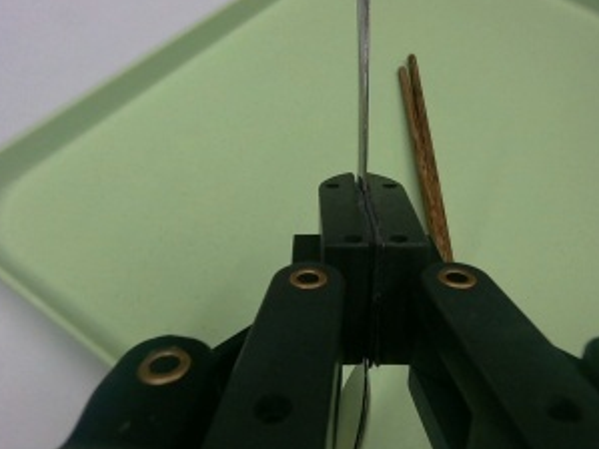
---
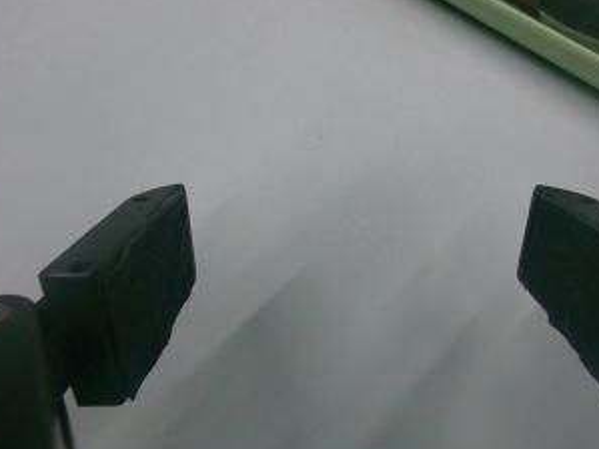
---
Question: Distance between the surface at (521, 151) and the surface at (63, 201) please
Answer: 0.149 m

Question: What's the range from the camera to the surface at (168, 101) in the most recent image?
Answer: 0.160 m

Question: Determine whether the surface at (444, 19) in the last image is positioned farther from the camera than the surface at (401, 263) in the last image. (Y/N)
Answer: Y

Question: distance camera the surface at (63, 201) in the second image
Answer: 0.141 m

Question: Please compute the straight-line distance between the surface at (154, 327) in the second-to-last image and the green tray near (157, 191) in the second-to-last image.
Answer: 0.062 m

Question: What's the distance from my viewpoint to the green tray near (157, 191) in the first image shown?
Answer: 0.196 m

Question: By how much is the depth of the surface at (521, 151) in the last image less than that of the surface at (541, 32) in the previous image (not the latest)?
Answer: 0.153 m

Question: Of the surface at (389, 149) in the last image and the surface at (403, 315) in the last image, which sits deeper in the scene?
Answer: the surface at (389, 149) in the last image

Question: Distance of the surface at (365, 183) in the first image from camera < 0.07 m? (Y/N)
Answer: N

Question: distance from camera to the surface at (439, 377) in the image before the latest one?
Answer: 0.075 m

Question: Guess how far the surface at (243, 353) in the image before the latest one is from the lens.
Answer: 0.061 m

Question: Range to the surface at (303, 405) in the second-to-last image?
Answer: 0.052 m

